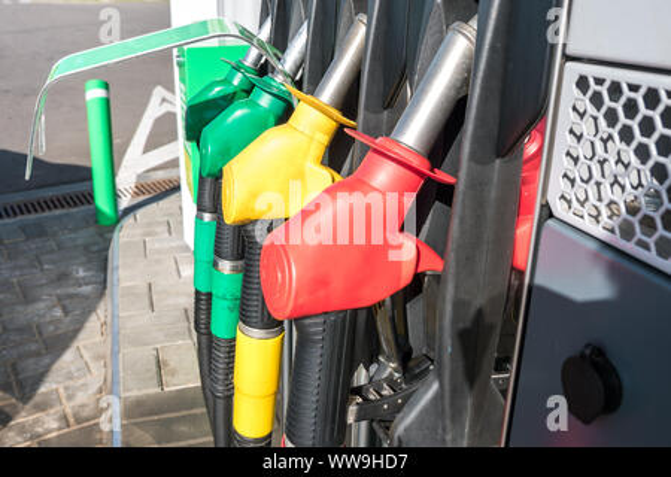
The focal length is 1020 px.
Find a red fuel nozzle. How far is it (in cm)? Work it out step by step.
Pixel: (351, 237)
Opposite edges: (273, 315), (428, 161)
Span in the image = √((428 − 273)² + (315 − 161)²) = 218 px
Physical span ≈ 20.1 cm
Depth = focal length × physical span / span in the image = 1020 × 20.1 / 218 = 94.0 cm
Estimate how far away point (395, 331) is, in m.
1.050
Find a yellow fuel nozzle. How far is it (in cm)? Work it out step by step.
Pixel: (294, 146)
Opposite edges: (234, 224), (364, 15)
Span in the image = √((364 − 234)² + (224 − 15)²) = 246 px
Physical span ≈ 26.8 cm
Depth = focal length × physical span / span in the image = 1020 × 26.8 / 246 = 111.1 cm
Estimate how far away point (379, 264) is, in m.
0.950
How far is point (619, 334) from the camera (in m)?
0.845
